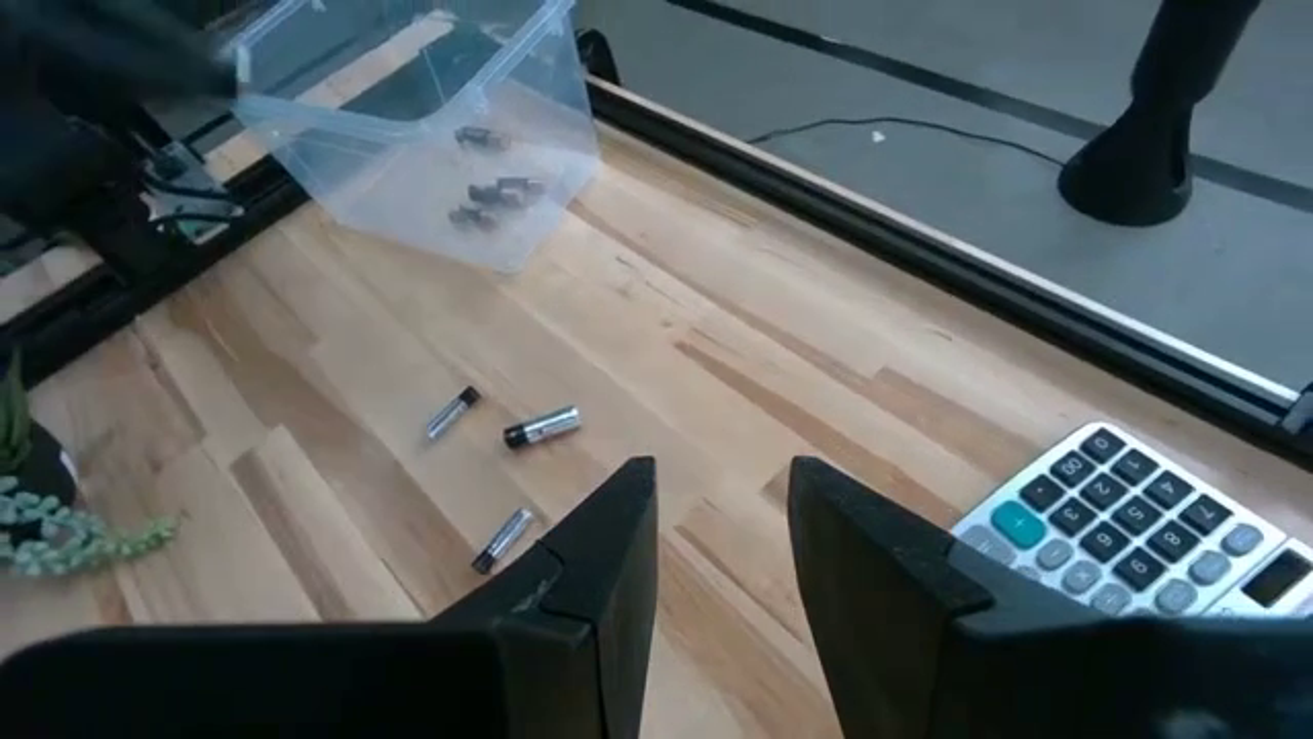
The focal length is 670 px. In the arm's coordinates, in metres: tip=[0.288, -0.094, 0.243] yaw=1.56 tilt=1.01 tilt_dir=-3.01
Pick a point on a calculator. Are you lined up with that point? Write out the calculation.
Calculator: pixel (1129, 524)
Spot straight below the gripper: (805, 726)
Gap right in the picture ≈ 0.161 m
Gap up in the picture ≈ 0.078 m
Picture right, in the arm's axes = (cos(yaw), sin(yaw)) = (cos(1.56), sin(1.56)) = (0.011, 1.000)
Picture up, in the arm's axes = (-sin(yaw), cos(yaw)) = (-1.000, 0.011)
Move = gap right × picture right + gap up × picture up = 0.161 × (0.011, 1.000) + 0.078 × (-1.000, 0.011) = (-0.076, 0.162) m
Goal = tip + move = (0.288, -0.094) + (-0.076, 0.162) = (0.212, 0.068) m
Distance to move = √((-0.076)² + 0.162²) = 0.179 m
Lined up (within 0.02 m)? 0.179 ≥ 0.02, so no
